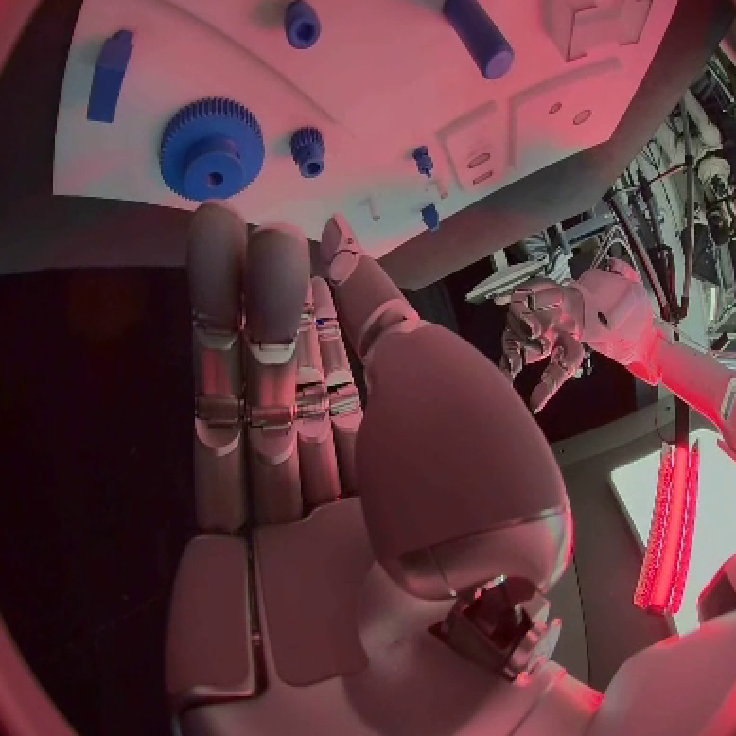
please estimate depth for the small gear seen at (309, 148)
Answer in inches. Close to 5.1 in.
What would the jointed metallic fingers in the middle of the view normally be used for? Grasping and handling objects
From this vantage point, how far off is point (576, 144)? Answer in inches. Its depth is about 7.5 in.
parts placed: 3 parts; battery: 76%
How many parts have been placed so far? So far, 3 parts have been placed.
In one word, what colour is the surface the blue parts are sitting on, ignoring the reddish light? White
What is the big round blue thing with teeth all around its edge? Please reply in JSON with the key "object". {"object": "gear"}
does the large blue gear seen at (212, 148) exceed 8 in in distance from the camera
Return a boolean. False
